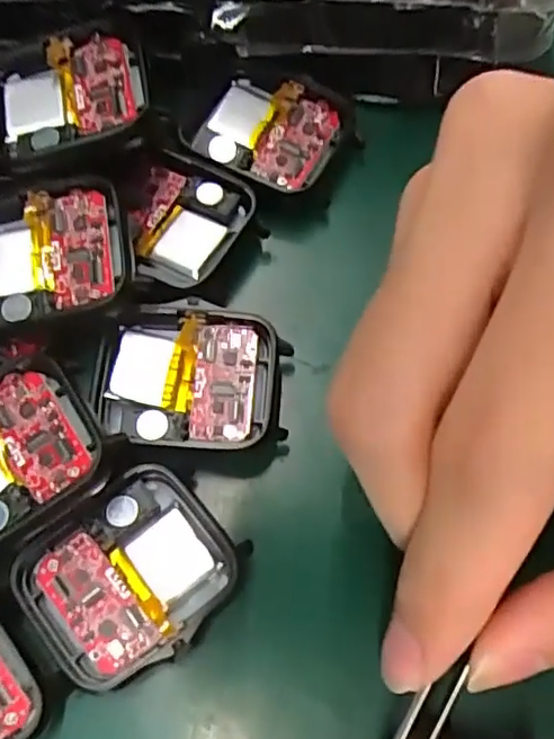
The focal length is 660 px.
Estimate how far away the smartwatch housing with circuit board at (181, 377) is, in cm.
15.9
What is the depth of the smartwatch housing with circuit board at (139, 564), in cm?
14.4
